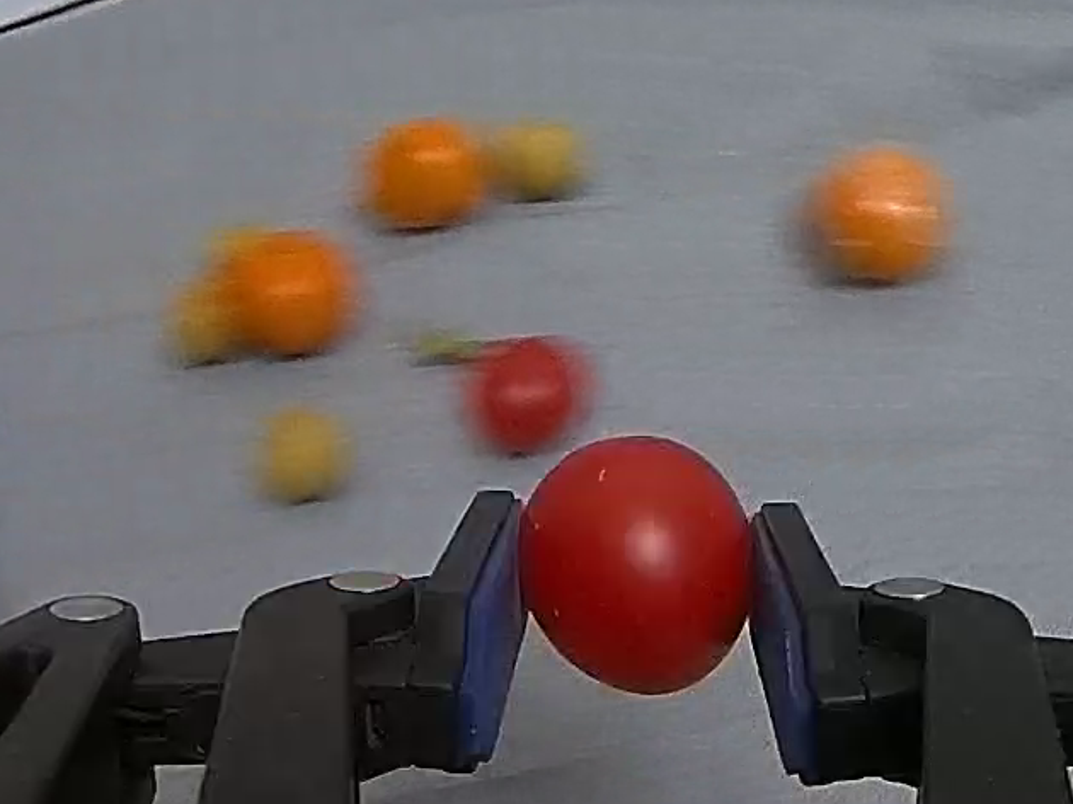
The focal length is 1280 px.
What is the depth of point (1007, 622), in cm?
9.2
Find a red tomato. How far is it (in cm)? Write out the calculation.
Position in the image: (631, 530)
Edges: (634, 436), (634, 692)
Apparent size = 692 − 436 = 256 px
Physical size ≈ 2.7 cm
Depth = focal length × physical size ÷ apparent size = 1280 × 2.7 ÷ 256 = 13.5 cm
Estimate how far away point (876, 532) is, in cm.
30.3
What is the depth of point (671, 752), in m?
0.268
